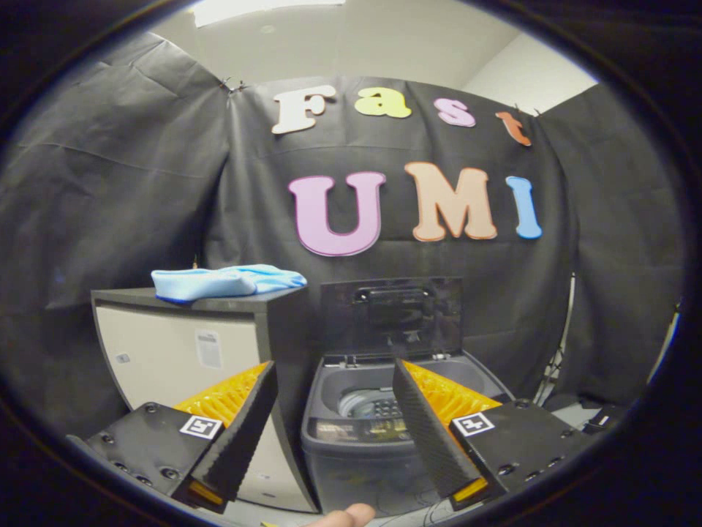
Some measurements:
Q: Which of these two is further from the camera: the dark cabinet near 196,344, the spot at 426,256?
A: The spot at 426,256.
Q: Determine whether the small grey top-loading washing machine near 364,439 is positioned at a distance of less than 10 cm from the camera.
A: No.
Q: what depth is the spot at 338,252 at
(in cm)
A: 69.5 cm.
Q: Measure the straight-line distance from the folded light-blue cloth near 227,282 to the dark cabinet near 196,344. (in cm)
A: 10.1 cm.
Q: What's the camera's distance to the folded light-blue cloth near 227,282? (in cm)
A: 25.3 cm.
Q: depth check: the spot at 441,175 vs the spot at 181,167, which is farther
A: The spot at 441,175.
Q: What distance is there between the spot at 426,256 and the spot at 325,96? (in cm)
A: 80.8 cm.
